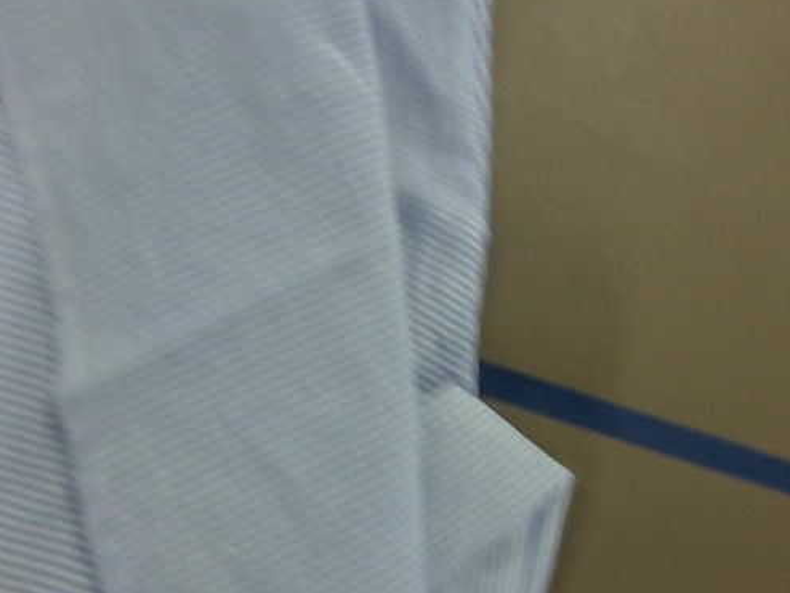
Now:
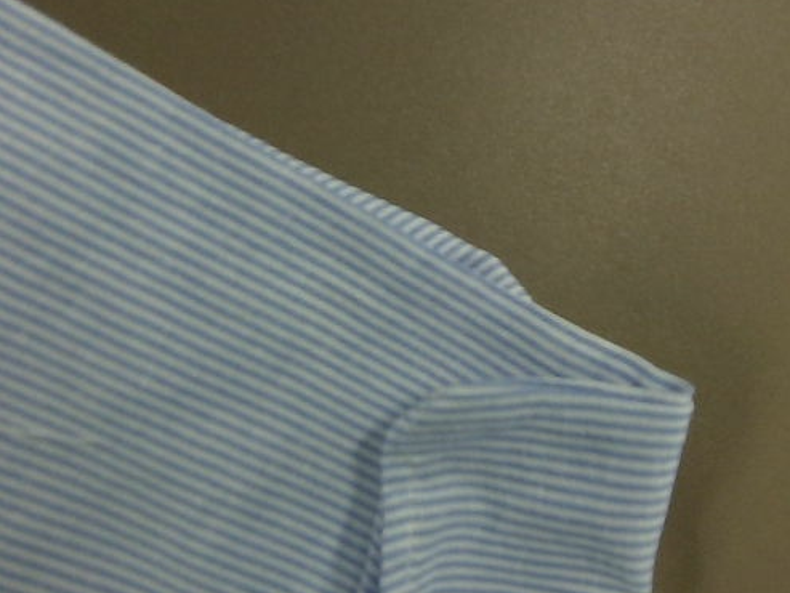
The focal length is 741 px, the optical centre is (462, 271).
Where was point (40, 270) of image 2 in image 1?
out of view
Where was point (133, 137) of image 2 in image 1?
out of view
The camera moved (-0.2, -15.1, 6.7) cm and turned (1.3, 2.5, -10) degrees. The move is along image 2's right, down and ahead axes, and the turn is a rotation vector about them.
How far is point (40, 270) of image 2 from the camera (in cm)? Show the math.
Same point in image 1: out of view, so can't triangulate
Estimated depth ≈ 12.6 cm
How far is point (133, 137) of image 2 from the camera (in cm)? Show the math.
Same point in image 1: out of view, so can't triangulate
Estimated depth ≈ 13.0 cm
